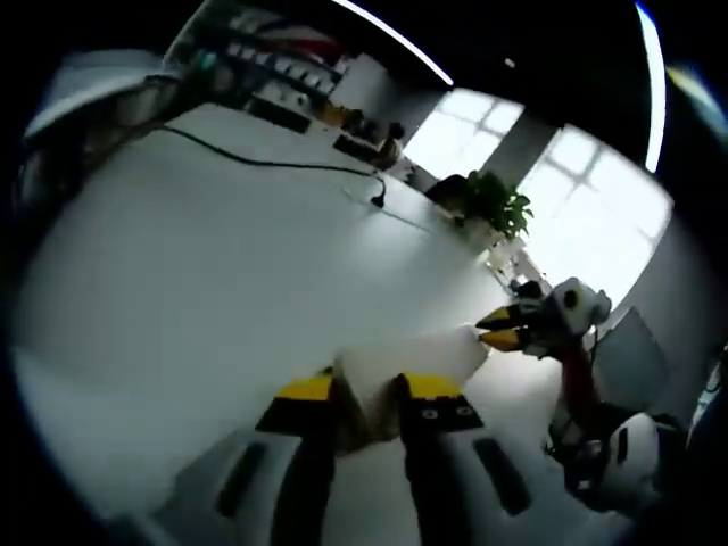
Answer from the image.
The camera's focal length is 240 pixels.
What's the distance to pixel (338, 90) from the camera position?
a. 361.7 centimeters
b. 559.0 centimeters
a. 361.7 centimeters

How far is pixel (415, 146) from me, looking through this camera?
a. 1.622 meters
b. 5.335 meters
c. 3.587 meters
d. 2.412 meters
c. 3.587 meters

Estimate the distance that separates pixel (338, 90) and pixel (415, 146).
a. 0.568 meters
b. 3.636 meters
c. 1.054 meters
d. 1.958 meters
d. 1.958 meters

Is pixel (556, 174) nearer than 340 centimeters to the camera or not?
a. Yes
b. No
a. Yes

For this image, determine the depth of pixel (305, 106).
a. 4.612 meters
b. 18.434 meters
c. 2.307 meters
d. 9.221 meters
c. 2.307 meters

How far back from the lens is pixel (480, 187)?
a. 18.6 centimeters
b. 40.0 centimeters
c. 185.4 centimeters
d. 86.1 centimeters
d. 86.1 centimeters

